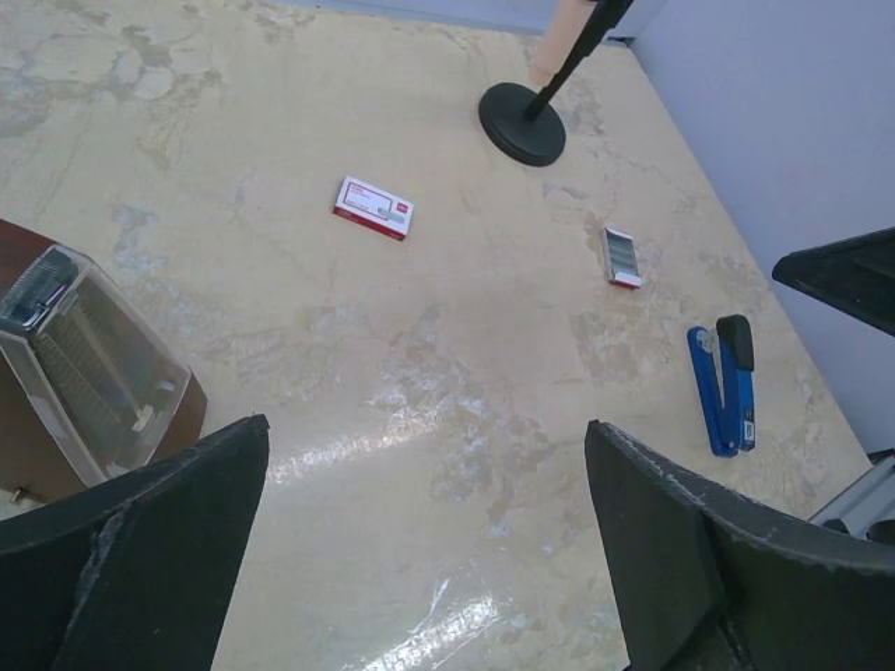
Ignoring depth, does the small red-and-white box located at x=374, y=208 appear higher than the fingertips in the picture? yes
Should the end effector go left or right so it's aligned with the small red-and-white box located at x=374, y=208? left
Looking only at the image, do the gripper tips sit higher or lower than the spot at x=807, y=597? higher
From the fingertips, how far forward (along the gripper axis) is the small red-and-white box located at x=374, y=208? around 33.6 centimeters
